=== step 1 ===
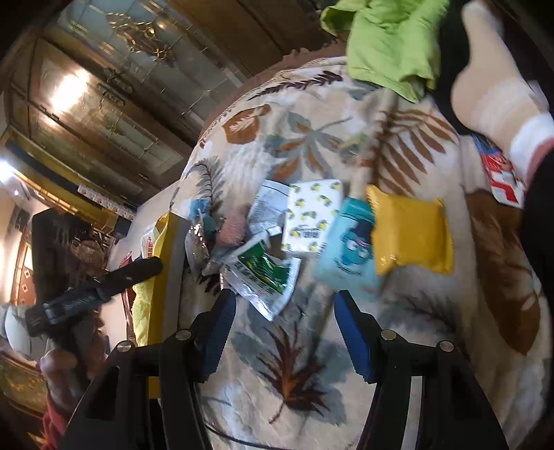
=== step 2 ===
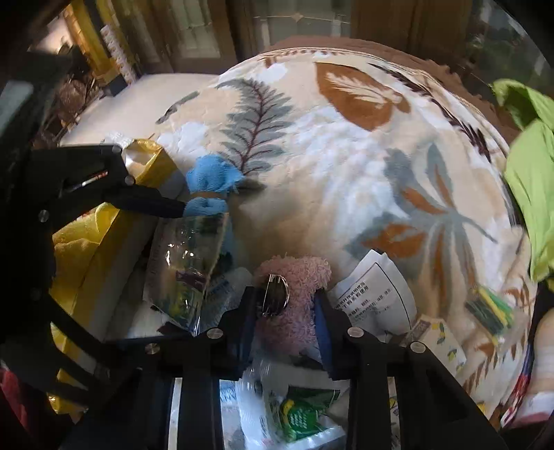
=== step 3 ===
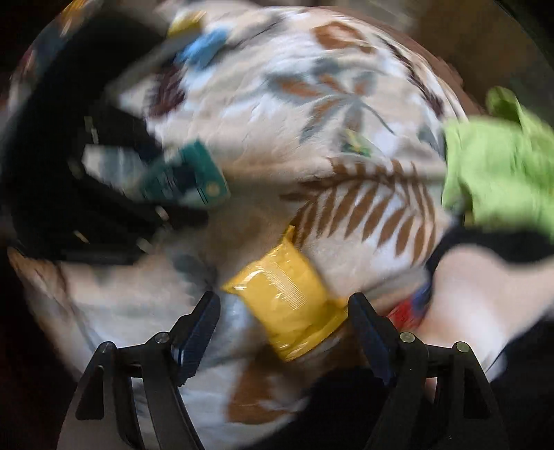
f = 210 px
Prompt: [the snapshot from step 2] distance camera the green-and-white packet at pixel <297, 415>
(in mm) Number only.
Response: 95

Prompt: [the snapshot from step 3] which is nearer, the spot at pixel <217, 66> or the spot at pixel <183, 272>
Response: spot at pixel <183, 272>

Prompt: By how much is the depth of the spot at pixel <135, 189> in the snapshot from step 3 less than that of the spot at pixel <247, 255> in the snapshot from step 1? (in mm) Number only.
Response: 85

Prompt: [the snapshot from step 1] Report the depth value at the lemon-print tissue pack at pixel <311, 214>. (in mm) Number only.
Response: 192

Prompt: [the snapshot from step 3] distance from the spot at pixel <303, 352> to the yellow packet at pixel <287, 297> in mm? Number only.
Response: 42

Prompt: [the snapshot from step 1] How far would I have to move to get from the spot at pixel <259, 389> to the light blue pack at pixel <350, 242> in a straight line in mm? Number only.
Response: 171

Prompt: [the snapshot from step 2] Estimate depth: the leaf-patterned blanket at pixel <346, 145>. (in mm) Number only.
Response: 167

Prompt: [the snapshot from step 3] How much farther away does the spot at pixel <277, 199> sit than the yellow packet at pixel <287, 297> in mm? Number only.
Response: 40

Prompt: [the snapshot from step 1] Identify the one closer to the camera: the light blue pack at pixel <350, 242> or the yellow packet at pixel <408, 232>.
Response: yellow packet

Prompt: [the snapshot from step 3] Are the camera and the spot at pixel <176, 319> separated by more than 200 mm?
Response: Nope

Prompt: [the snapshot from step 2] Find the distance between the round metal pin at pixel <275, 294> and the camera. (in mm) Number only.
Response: 110

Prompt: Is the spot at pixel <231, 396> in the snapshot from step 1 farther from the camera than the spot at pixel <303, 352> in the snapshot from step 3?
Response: Yep

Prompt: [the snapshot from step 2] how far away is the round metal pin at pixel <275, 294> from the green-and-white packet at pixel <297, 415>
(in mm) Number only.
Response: 79

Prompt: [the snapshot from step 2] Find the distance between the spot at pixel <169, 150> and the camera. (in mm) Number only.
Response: 192

